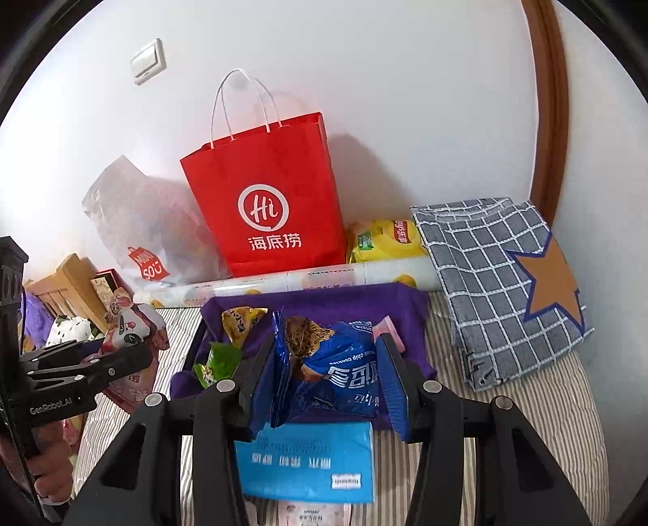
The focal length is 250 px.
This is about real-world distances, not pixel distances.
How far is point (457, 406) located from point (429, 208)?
1.440 ft

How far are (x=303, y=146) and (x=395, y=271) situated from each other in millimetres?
227

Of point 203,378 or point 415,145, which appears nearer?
point 203,378

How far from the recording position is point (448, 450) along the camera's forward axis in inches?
1.77

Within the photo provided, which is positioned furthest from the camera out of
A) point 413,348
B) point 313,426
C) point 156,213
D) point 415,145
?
point 415,145

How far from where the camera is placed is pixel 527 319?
277 mm

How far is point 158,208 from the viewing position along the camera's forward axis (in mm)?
365

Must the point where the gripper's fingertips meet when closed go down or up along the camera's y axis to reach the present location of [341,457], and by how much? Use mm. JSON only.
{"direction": "down", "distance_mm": 129}

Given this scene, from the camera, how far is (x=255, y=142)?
11.54 inches

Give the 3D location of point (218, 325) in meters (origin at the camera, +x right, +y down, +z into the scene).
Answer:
(-0.187, 0.086, 0.389)

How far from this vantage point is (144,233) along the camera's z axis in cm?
35.4

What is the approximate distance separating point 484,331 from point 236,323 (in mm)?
344

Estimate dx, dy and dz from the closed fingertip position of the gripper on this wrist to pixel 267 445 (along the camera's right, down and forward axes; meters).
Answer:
(-0.062, 0.131, 0.070)

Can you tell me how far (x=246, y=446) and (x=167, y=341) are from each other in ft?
0.43

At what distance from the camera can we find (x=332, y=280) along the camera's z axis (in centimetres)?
38.7

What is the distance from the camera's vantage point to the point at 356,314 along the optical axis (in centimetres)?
37.1

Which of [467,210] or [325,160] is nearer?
[325,160]

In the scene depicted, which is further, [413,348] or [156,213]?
[156,213]

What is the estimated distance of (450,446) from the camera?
0.05m

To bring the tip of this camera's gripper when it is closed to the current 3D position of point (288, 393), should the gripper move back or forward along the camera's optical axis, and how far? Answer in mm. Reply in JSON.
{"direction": "back", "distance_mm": 32}

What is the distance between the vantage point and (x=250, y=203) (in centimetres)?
36.4

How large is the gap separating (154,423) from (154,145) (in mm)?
572

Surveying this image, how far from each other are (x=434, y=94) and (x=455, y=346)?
42.1 cm

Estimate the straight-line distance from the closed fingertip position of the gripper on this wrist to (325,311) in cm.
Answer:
25.8

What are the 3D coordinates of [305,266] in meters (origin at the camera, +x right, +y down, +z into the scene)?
(-0.042, -0.015, 0.438)

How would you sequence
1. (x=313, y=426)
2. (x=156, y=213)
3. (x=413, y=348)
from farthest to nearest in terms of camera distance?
1. (x=156, y=213)
2. (x=413, y=348)
3. (x=313, y=426)

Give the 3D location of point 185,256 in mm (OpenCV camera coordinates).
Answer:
(-274, -36, 419)
